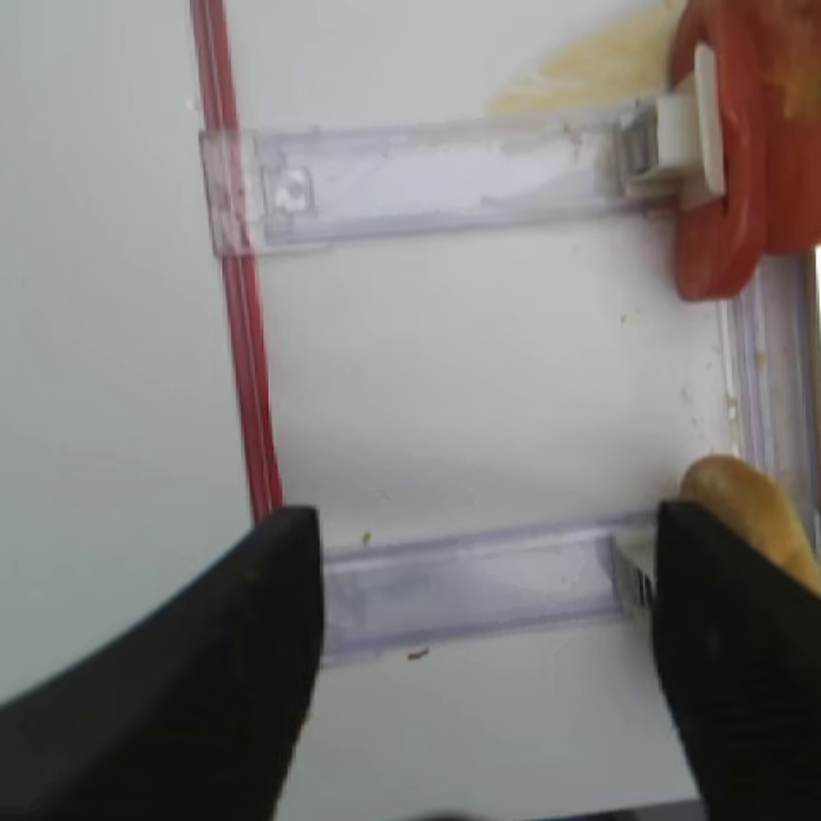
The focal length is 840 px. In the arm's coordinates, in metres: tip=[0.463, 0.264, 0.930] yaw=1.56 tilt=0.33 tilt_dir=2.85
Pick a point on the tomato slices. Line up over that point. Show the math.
Tomato slices: pixel (765, 144)
Where the gripper would land: (437, 426)
Gap right in the image ≈ 0.090 m
Gap up in the image ≈ 0.085 m
Image right, in the arm's axes = (cos(yaw), sin(yaw)) = (cos(1.56), sin(1.56)) = (0.011, 1.000)
Image up, in the arm's axes = (-sin(yaw), cos(yaw)) = (-1.000, 0.011)
Move = gap right · image right + gap up · image up = 0.090 · (0.011, 1.000) + 0.085 · (-1.000, 0.011) = (-0.084, 0.091) m
New position = tip + move = (0.463, 0.264) + (-0.084, 0.091) = (0.379, 0.355) m
Distance to move = √((-0.084)² + 0.091²) = 0.124 m
Lined up already (within 0.02 m)? 0.124 ≥ 0.02, so no
